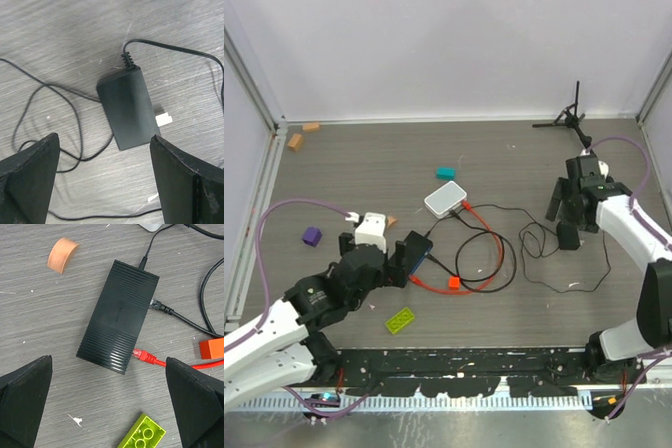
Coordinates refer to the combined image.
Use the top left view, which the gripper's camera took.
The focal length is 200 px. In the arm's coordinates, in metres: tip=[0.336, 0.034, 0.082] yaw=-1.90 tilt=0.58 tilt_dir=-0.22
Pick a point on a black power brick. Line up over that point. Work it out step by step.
Black power brick: at (129, 112)
Where the gripper would land: (108, 118)
Offset right in the image ≈ 0.020 m
Offset up in the image ≈ 0.007 m
Image right, in the arm's axes = (cos(yaw), sin(yaw)) = (cos(-1.90), sin(-1.90)) = (-0.323, -0.946)
Image up, in the arm's axes = (-sin(yaw), cos(yaw)) = (0.946, -0.323)
Move = offset right · image right + offset up · image up = 0.020 · (-0.323, -0.946) + 0.007 · (0.946, -0.323) = (0.000, -0.021) m
Goal = tip + move = (0.336, 0.034) + (0.000, -0.021) = (0.336, 0.013) m
Length of the move = √(0.000² + (-0.021)²) = 0.021 m
Lined up before moving (within 0.02 m)? 0.021 ≥ 0.02, so no
